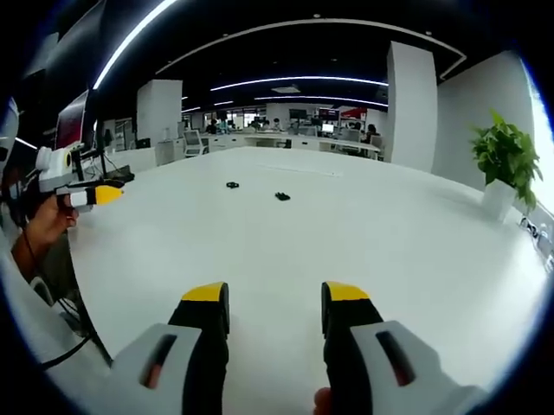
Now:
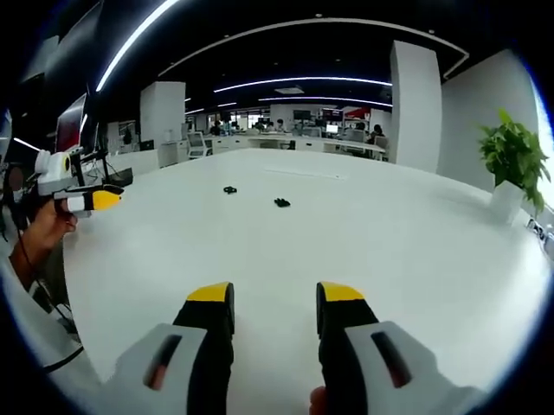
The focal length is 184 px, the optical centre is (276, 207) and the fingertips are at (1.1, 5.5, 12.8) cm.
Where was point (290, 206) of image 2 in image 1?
[290, 200]
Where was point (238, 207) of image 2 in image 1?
[238, 204]
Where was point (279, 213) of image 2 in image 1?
[279, 210]
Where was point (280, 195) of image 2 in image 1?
[281, 190]
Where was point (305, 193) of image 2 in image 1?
[304, 190]
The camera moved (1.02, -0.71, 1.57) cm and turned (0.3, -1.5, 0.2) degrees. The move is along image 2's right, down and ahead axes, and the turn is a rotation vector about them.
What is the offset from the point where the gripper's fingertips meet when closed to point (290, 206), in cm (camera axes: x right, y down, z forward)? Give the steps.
In image 1: (290, 200)
Lens distortion: small
With the camera's turn undone = (290, 200) rotated by (-0.3, 1.5, -0.2) degrees = (295, 201)
Disparity in x = 295 - 290 = 5 px, too small to triangulate
Depth ≈ 31.9 cm
Right of the camera = (x - centre x) * depth / focal length = (290 - 276) * 31.9 / 184 = 2.4 cm
Down from the camera = (y - centre y) * depth / focal length = (206 - 207) * 31.9 / 184 = -0.2 cm
From the fingertips = (right, down, depth) - fingertips = (2.4, -0.2, 31.9) - (1.1, 5.5, 12.8) = (1.3, -5.7, 19.1) cm
Would closing now pinch that exact spot? no
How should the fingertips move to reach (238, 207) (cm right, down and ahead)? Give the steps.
In image 1: (238, 204)
Lens distortion: small
With the camera's turn undone = (238, 204) rotated by (-0.3, 1.5, -0.2) degrees = (243, 205)
Disparity in x = 243 - 238 = 5 px, too small to triangulate
Depth ≈ 30.9 cm
Right of the camera ≈ -6.5 cm
Down from the camera ≈ 0.1 cm
From the fingertips = (right, down, depth) - fingertips = (-6.5, 0.1, 30.9) - (1.1, 5.5, 12.8) = (-7.6, -5.4, 18.1) cm
Would closing now pinch that exact spot? no
